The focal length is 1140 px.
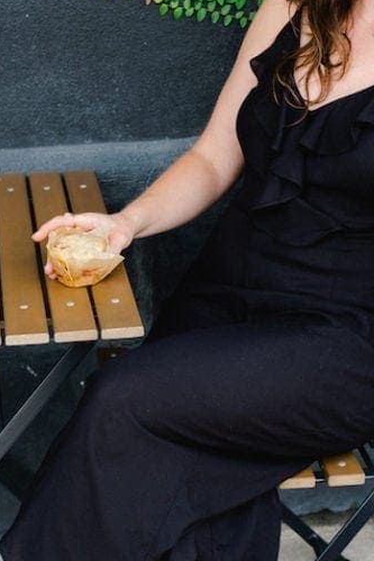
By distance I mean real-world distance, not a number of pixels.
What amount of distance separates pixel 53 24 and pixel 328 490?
153cm

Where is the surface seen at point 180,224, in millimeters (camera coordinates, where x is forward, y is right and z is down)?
(2593, -15, -128)

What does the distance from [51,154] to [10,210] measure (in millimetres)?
488

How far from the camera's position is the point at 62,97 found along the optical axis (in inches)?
117

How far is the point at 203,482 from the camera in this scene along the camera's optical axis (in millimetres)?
2169

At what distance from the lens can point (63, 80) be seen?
2952 millimetres

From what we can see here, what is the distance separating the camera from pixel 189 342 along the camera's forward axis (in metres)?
2.22

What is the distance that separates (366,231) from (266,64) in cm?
45

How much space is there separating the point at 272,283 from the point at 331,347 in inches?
8.7

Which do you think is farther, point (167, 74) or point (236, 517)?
point (167, 74)

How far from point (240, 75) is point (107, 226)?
0.54m

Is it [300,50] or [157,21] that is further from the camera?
[157,21]

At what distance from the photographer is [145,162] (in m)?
3.04

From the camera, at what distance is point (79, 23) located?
9.55ft

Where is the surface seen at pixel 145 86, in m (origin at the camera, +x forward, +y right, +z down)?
(3.00, -0.11, -0.51)

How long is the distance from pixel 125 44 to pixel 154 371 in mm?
1121

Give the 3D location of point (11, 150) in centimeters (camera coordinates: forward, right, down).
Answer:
(299, -46, -34)

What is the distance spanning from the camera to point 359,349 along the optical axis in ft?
7.52

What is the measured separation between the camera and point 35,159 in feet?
9.82

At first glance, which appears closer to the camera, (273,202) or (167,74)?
(273,202)

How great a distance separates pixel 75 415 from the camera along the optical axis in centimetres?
218
